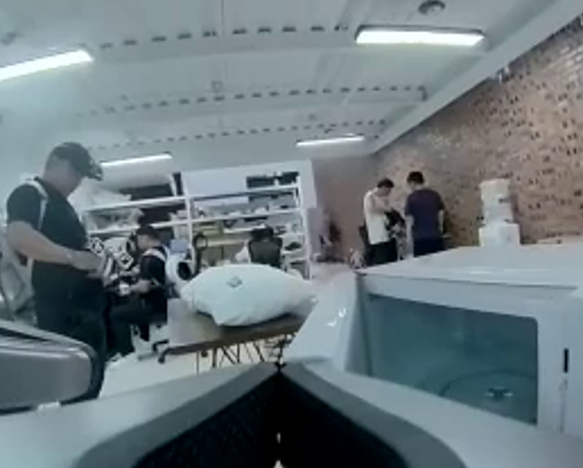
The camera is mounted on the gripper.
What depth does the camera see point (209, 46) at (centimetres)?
It's about 290.7 cm away.
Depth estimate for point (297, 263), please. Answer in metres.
The depth is 5.260 m.
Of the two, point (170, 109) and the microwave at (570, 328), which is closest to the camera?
The microwave at (570, 328) is nearer the lens.
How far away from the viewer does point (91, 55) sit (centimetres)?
About 218.9 cm.
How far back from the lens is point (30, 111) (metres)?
About 3.644 m from the camera.
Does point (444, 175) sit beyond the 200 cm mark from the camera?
yes
